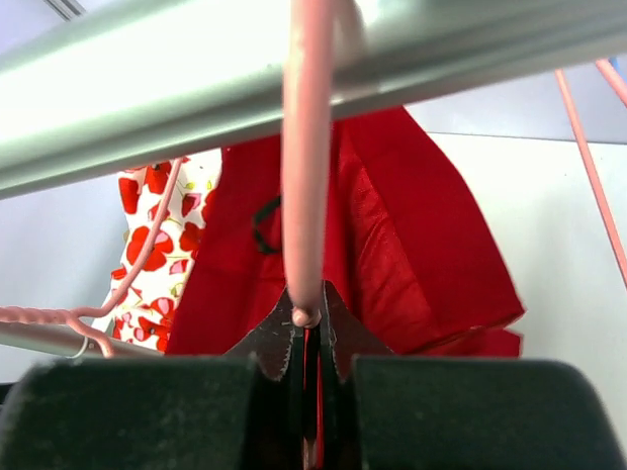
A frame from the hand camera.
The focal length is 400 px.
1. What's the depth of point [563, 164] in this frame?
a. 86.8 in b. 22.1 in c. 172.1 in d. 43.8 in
b.
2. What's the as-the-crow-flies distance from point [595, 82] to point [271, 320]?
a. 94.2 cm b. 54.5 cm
b.
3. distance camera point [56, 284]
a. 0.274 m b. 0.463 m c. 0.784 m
c.
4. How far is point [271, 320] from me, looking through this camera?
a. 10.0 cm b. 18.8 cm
a.
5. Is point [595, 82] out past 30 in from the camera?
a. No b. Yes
a.
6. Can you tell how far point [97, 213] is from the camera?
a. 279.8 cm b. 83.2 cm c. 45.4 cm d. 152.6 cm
b.
